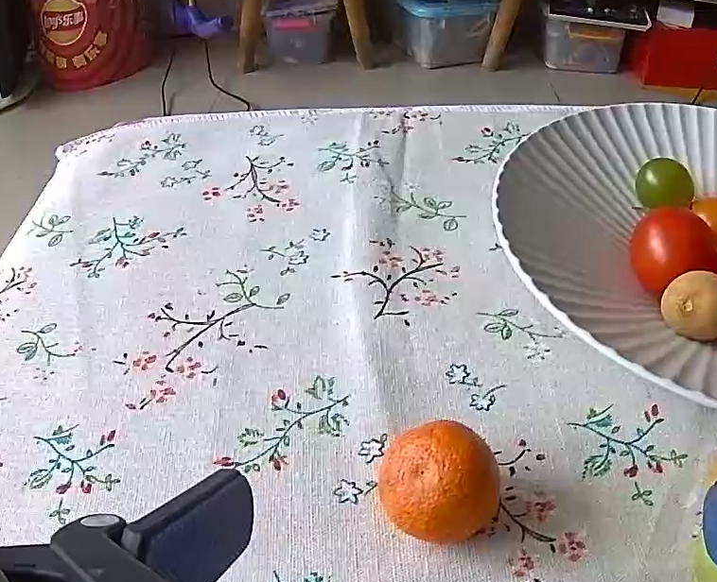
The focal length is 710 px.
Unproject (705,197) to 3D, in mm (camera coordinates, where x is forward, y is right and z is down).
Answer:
(308, 165, -47)

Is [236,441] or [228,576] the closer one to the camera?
[228,576]

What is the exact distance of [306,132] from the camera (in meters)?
0.39

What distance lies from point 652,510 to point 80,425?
0.20m

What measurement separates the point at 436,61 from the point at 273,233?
0.98m

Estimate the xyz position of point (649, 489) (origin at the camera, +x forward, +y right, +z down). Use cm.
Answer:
(21.5, 9.6, 6.7)

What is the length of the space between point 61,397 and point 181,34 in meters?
1.15

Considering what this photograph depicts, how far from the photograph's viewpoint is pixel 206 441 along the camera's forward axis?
0.789 ft

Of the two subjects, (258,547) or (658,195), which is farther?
(658,195)

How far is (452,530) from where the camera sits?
19.4 cm

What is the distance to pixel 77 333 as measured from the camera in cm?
28.4

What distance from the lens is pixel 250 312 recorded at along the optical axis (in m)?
0.29

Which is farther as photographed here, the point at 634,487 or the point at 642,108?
the point at 642,108

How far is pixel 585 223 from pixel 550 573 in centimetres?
15.4

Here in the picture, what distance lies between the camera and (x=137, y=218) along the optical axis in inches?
13.50

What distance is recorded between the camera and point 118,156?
389mm

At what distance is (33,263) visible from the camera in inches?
12.71

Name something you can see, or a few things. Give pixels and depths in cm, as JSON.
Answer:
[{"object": "white ribbed bowl", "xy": [576, 202], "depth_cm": 29.4}, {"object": "floral cloth", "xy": [217, 287], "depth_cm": 30.0}, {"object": "red bucket", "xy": [89, 4], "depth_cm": 113.5}, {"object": "loose mandarin", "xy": [439, 481], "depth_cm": 19.2}]
